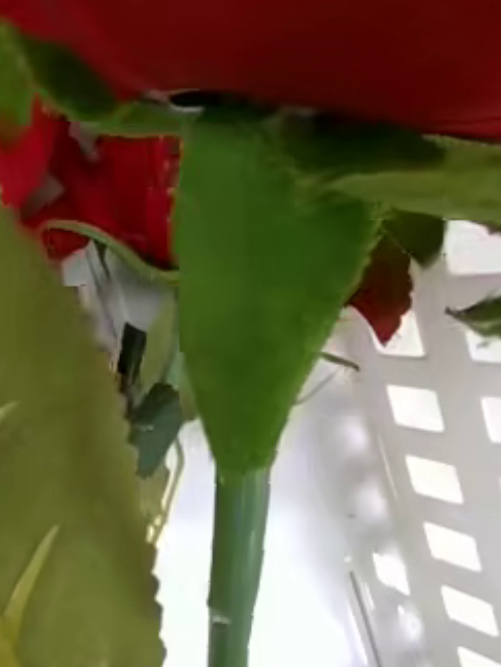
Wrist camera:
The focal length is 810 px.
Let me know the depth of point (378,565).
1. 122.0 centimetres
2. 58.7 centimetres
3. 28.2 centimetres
3
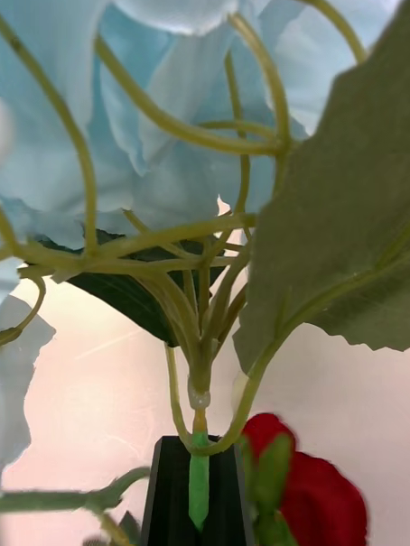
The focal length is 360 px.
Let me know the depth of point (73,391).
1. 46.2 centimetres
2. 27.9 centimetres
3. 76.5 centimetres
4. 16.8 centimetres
2
